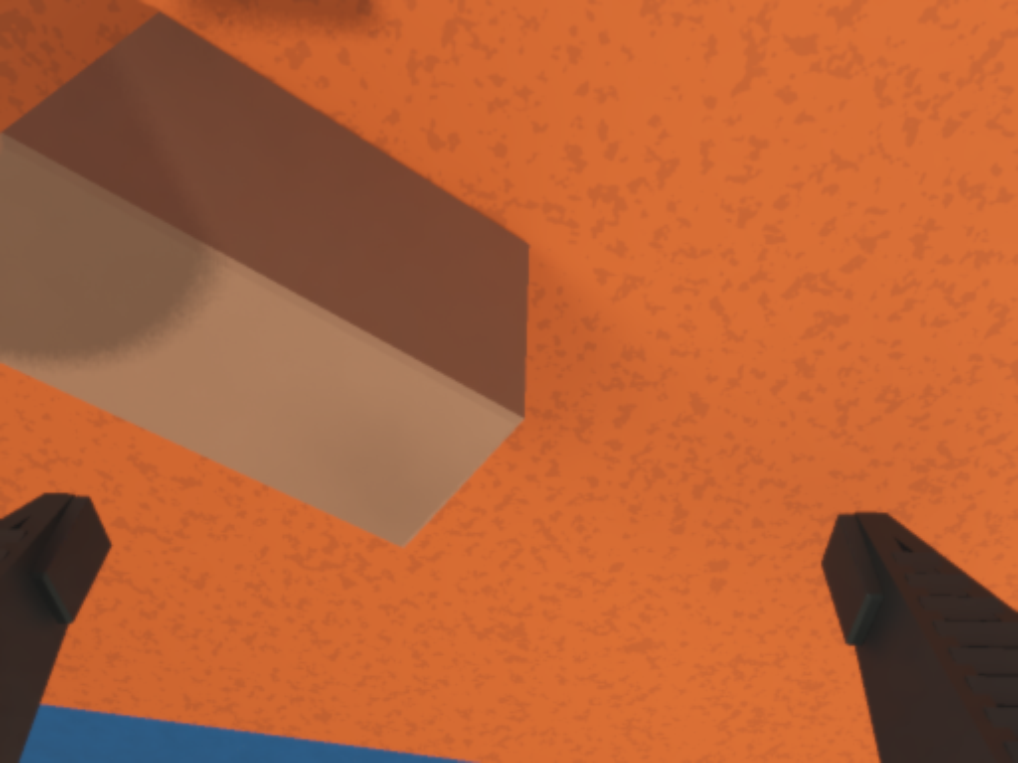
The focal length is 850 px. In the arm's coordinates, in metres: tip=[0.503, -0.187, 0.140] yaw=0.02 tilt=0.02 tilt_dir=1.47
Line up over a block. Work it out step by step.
Block: pixel (259, 283)
Going straight down, the gripper lands at: (498, 157)
Error right in the image ≈ -0.041 m
Error up in the image ≈ 0.009 m (measured parallel to the ground, though from here the point appears below the landing spot)
Image right, in the arm's axes = (cos(yaw), sin(yaw)) = (cos(0.02), sin(0.02)) = (1.000, 0.020)
Image up, in the arm's axes = (-sin(yaw), cos(yaw)) = (-0.020, 1.000)
Move = error right × image right + error up × image up = -0.041 × (1.000, 0.020) + 0.009 × (-0.020, 1.000) = (-0.041, 0.008) m
Target = tip + move = (0.503, -0.187) + (-0.041, 0.008) = (0.462, -0.179) m
Distance to move = √((-0.041)² + 0.008²) = 0.042 m
Lined up already (within 0.02 m)? 0.042 ≥ 0.02, so no
